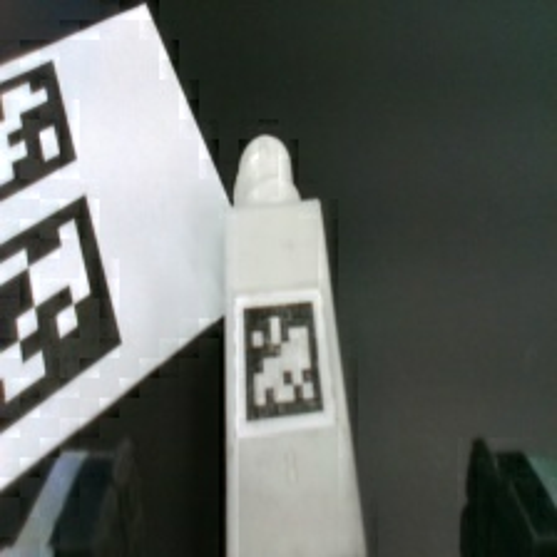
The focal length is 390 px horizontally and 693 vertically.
Given the point at (384, 257) and the point at (409, 463), return the one closer to the camera. Use a full sentence.
Between the point at (384, 257) and the point at (409, 463), the one that comes first in depth is the point at (409, 463).
Judging from the image, how far is the point at (515, 70) from the point at (244, 192)? A rough figure will do. Use a full sentence.
The actual distance between the point at (515, 70) and the point at (244, 192) is close to 16 centimeters.
which one is more distant the point at (515, 70) or the point at (182, 202)
Use a full sentence.
When the point at (515, 70) and the point at (182, 202) are compared by camera distance, the farther is the point at (515, 70).
depth of the point at (244, 192)
A rough figure will do. Use a full sentence.
Seen from the camera, the point at (244, 192) lies at a depth of 13 centimeters.
Quick check: how far is the point at (409, 463) from the point at (384, 257)? A rough figure will do. Use a full sentence.
The distance of the point at (409, 463) from the point at (384, 257) is about 5 centimeters.
How far are the point at (404, 307) and the point at (182, 202) from each other? A rough figure will do. Use a full sentence.
Between the point at (404, 307) and the point at (182, 202), the distance is 9 centimeters.
